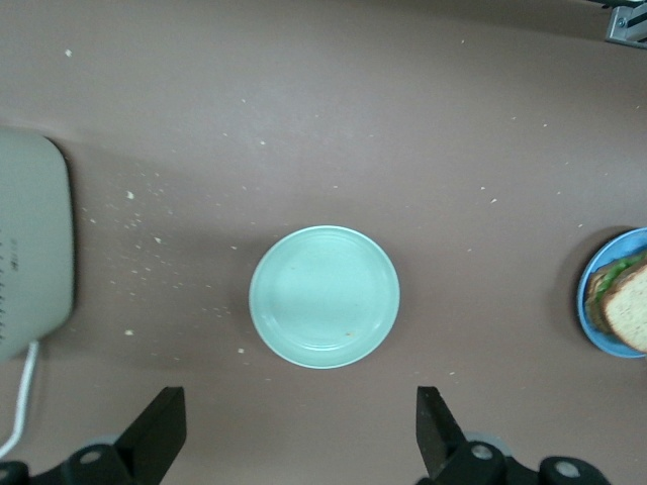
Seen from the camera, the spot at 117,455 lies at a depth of 0.105 metres.
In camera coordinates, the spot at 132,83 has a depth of 0.475 metres.
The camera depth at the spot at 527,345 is 0.590 metres.
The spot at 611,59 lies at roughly 0.526 metres from the camera.
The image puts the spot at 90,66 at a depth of 0.467 metres.
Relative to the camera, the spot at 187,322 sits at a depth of 0.534 metres.
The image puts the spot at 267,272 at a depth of 0.520 metres.
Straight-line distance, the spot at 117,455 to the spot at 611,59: 0.684 metres.
